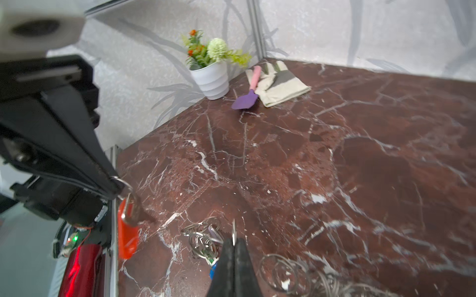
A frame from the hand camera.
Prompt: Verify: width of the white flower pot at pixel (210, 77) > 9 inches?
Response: no

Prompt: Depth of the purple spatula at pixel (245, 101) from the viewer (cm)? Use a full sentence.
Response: Relative to the camera, the purple spatula at pixel (245, 101) sits at a depth of 51.5 centimetres.

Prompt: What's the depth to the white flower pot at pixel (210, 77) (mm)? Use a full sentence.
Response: The camera is separated from the white flower pot at pixel (210, 77) by 554 millimetres.

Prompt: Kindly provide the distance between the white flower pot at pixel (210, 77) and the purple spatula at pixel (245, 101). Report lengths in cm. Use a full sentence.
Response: Measured point to point, the white flower pot at pixel (210, 77) and the purple spatula at pixel (245, 101) are 14.5 centimetres apart.

